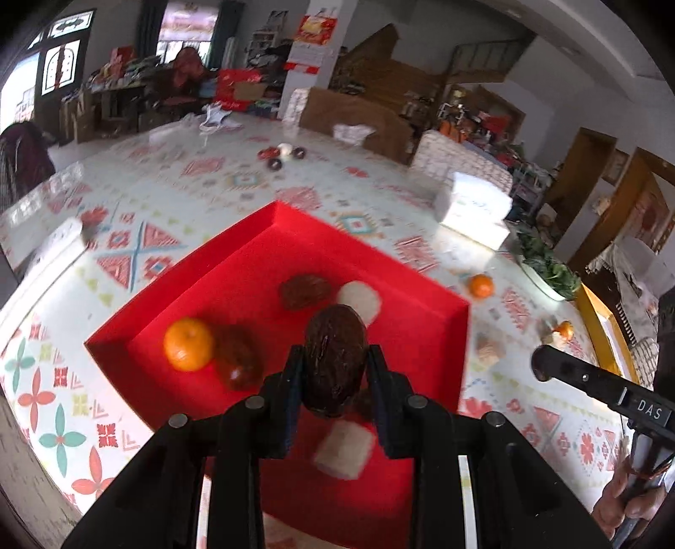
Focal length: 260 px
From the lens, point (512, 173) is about 299 centimeters away.
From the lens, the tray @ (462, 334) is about 21 centimeters away.
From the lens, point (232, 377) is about 14 centimeters away.
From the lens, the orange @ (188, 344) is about 13 centimeters away.
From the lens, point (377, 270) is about 26 centimeters away.
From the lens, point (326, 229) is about 25 centimeters away.
